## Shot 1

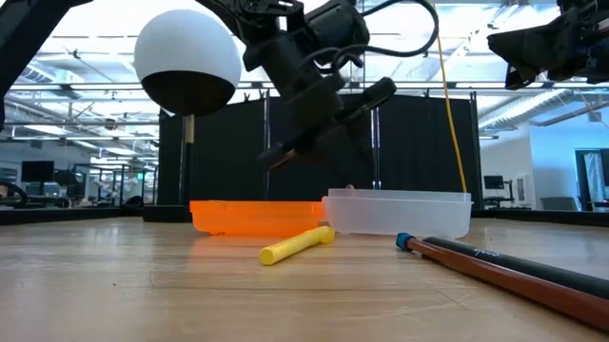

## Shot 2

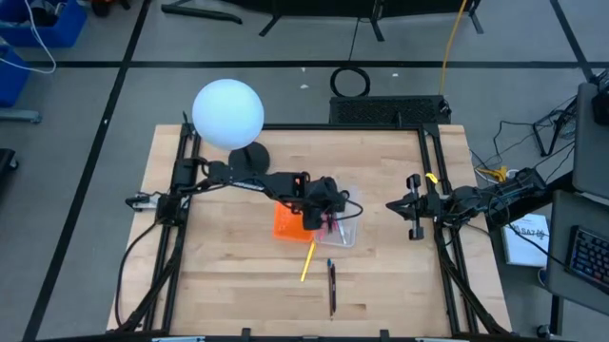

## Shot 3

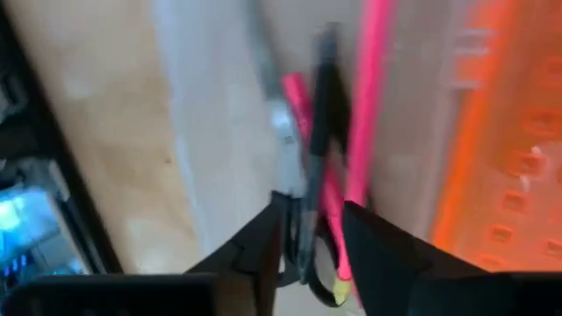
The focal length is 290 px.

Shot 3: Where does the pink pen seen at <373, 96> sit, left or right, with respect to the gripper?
right
